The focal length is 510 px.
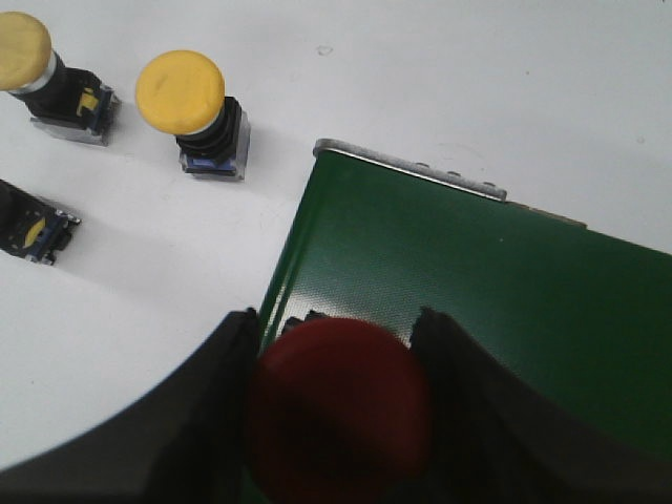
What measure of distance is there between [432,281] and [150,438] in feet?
0.468

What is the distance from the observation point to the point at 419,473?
4.14 inches

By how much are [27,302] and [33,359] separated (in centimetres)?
3.0

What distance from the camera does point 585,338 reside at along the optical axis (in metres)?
0.192

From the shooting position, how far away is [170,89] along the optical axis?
0.217 meters

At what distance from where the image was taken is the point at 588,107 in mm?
285

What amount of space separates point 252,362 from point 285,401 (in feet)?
0.063

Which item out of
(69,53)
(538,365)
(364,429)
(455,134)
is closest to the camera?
(364,429)

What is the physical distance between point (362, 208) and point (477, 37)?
0.505 feet

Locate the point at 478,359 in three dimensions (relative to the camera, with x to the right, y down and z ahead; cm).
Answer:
(2.7, 2.5, 9.9)

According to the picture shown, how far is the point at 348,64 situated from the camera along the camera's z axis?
0.297 meters

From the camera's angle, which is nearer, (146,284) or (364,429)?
(364,429)

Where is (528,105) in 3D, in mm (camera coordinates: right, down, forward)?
(106, -68, 287)

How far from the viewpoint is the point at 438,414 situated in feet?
0.351

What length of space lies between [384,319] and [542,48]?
195 mm

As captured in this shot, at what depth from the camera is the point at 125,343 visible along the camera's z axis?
26.8 cm

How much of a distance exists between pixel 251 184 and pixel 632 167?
20.5 cm

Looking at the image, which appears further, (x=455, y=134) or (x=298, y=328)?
(x=455, y=134)

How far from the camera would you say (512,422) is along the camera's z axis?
0.078 metres

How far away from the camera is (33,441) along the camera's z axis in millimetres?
259

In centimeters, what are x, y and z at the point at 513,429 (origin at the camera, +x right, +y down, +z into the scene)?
(2.6, 2.9, 7.5)

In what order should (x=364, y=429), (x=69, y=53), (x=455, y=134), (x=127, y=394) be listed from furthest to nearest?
(x=69, y=53)
(x=455, y=134)
(x=127, y=394)
(x=364, y=429)

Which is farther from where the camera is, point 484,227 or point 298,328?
point 484,227
